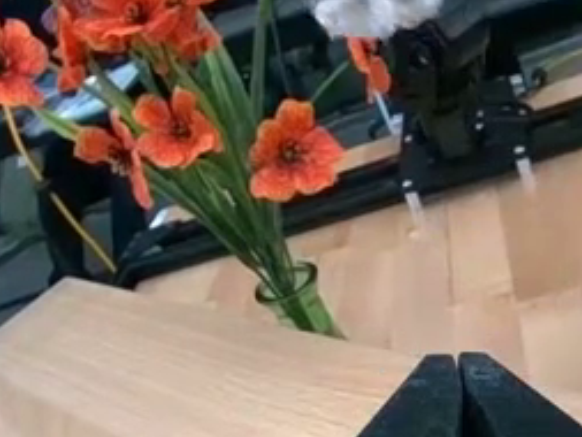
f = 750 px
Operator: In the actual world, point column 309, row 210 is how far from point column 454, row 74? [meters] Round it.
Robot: Approximately 0.20 m
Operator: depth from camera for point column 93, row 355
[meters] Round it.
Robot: Approximately 0.38 m
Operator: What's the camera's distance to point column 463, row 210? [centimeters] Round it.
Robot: Approximately 67 cm
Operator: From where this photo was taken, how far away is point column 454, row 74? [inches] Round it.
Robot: Approximately 26 in
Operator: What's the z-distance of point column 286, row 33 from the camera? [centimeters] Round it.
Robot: Approximately 109 cm
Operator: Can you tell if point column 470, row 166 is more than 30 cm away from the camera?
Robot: Yes
